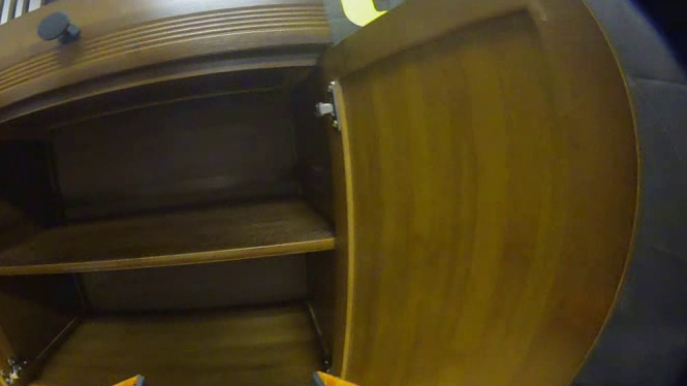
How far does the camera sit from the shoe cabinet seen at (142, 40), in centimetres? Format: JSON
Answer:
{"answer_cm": 26.7}
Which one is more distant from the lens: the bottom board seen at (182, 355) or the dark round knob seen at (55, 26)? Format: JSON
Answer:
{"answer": "bottom board"}
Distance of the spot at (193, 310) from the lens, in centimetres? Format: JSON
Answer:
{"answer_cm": 67.1}
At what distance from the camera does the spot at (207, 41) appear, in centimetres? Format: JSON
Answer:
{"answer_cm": 28.8}
